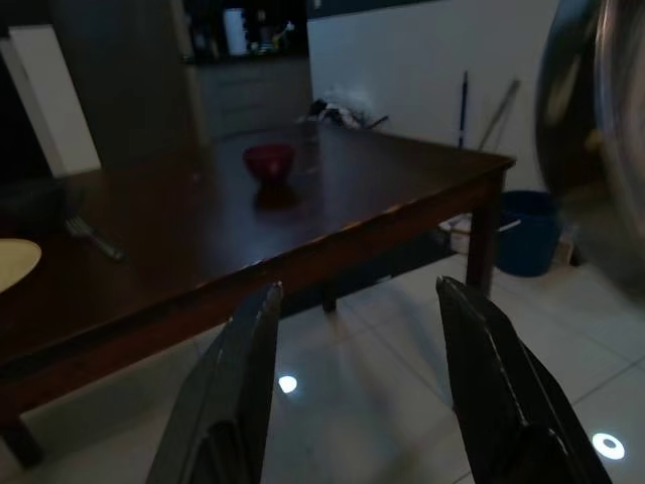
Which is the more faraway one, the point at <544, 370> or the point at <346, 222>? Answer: the point at <346, 222>
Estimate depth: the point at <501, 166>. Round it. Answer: 71 cm
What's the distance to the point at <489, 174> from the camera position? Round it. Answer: 70 cm
